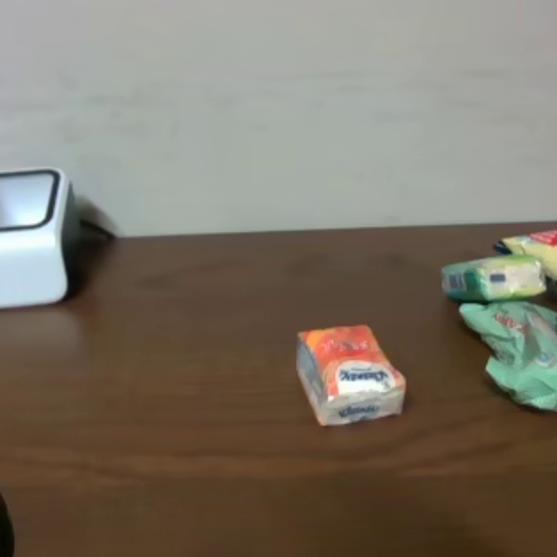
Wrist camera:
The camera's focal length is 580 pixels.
[request] Trading the positions of the small packet near column 353, row 382 and the teal packet near column 531, row 369, which of them, the teal packet near column 531, row 369 or the small packet near column 353, row 382, moves to the left?
[reply] the teal packet
[request] To shove the teal packet near column 531, row 369 toward the middle of the image, which side of it do you press on, right or left?
[reply] right
